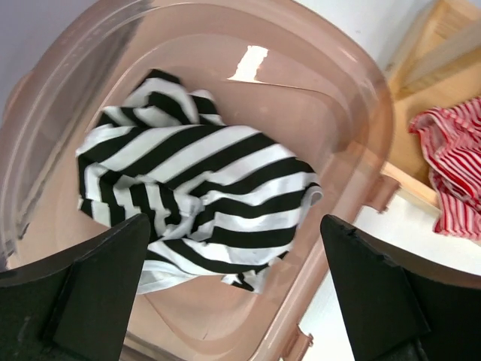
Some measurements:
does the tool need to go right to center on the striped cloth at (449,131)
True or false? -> True
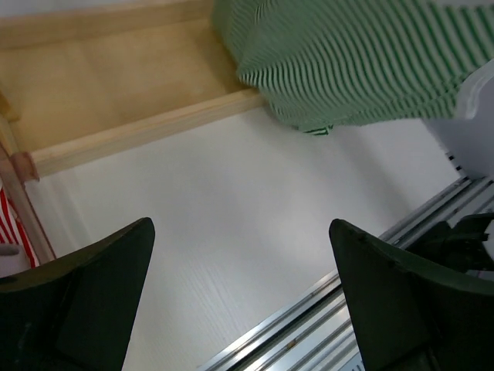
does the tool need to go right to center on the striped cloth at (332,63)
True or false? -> True
